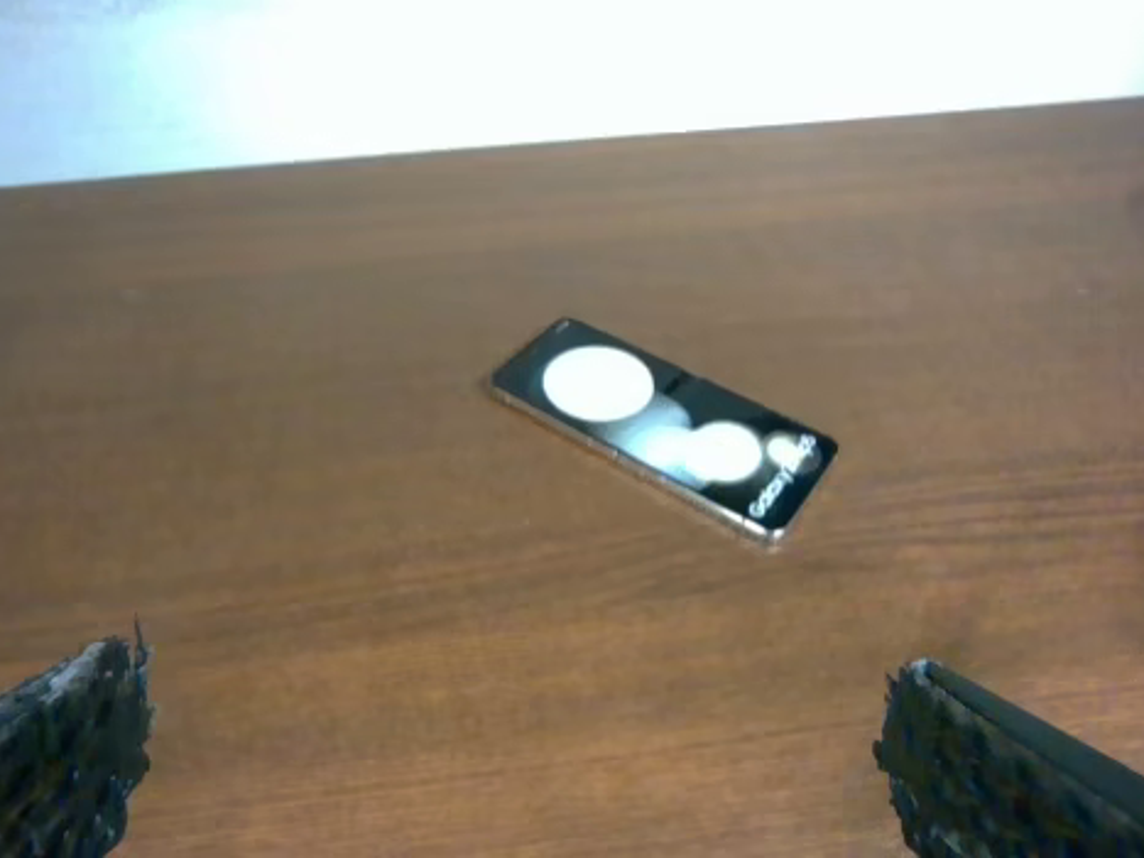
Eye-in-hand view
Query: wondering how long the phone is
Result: approx. 6.5 in
